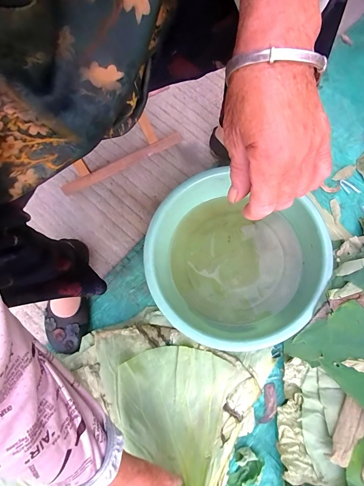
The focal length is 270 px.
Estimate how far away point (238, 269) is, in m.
0.49
